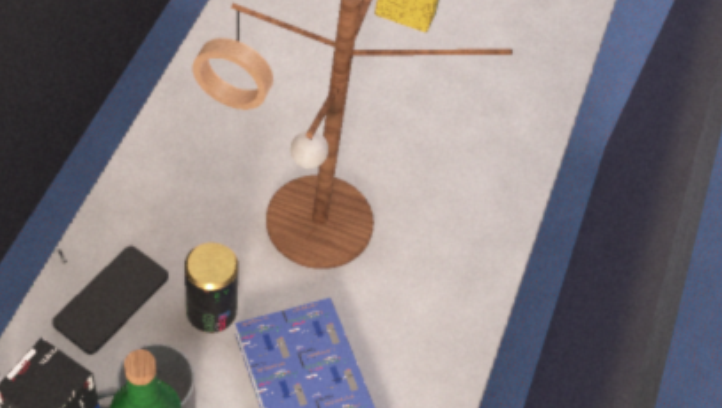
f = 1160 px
Q1. Of the spot at pixel x=4, y=199 and the spot at pixel x=213, y=80, which has the smaller depth?
A1. The spot at pixel x=213, y=80

Q2. What is the depth value of the spot at pixel x=495, y=343? (in m)
A2. 1.51 m

Q3. please estimate depth for the spot at pixel x=235, y=298
(in m)
A3. 1.43 m

Q4. Tell me the distance between the camera and the spot at pixel x=316, y=236. (in m)
A4. 1.55 m

